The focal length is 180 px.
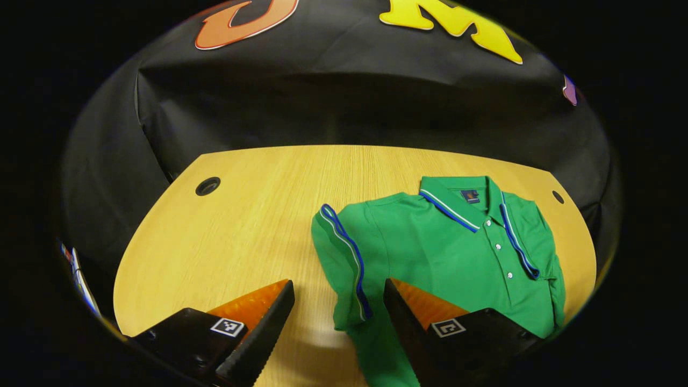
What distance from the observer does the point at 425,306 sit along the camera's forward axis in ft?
0.26

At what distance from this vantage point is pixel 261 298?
0.09m

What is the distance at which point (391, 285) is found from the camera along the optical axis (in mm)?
115

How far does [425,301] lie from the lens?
0.08m

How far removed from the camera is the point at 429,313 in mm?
70

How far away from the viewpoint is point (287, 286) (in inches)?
4.60

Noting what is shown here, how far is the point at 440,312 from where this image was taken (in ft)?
0.23

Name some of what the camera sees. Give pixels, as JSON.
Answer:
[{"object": "green knit-cloth polo shirt", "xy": [446, 252]}, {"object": "pale wood-grain table", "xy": [242, 231]}]

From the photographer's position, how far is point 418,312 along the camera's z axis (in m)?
0.07
